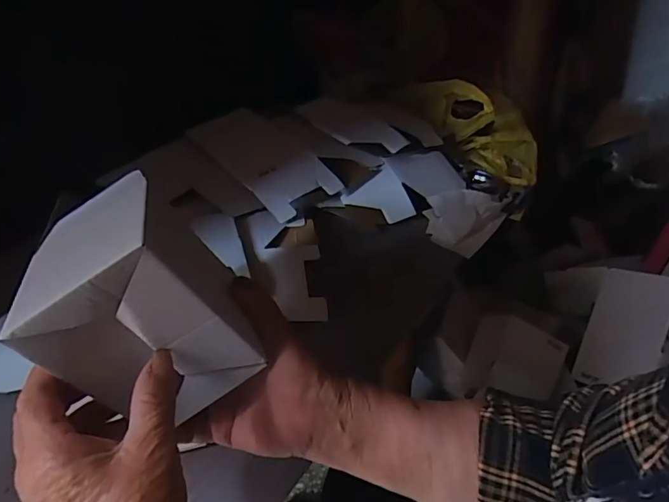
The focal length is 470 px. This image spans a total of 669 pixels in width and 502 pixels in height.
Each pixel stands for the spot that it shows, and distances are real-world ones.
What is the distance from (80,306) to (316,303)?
0.289 meters

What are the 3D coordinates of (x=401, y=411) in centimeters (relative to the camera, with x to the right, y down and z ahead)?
(4.6, 10.8, 31.3)

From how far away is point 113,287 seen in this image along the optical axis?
0.795 feet

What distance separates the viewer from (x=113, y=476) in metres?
0.220

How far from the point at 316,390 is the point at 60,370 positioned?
14.8 cm

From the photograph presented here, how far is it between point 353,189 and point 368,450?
16.45 inches

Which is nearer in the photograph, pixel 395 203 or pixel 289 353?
pixel 289 353

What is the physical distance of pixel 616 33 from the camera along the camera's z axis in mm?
1306

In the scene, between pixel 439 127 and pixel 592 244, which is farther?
pixel 592 244

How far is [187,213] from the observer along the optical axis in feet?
1.966

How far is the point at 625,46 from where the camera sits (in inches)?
53.09

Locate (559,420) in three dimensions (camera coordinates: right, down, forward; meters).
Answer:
(0.152, 0.114, 0.310)

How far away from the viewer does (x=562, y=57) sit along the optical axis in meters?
1.219

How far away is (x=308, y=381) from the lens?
304 mm

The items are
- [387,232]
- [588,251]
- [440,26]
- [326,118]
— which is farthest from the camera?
[440,26]

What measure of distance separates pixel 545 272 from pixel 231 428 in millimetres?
768

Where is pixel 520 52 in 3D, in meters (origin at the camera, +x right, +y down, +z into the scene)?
(0.457, -0.489, 1.134)

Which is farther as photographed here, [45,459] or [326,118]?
[326,118]

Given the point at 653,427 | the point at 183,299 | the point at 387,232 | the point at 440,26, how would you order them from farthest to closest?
the point at 440,26 > the point at 387,232 > the point at 183,299 > the point at 653,427

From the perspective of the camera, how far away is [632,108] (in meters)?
1.186

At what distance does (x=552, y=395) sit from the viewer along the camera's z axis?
0.731 metres

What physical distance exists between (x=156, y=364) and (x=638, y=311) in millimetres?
716

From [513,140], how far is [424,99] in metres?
0.172
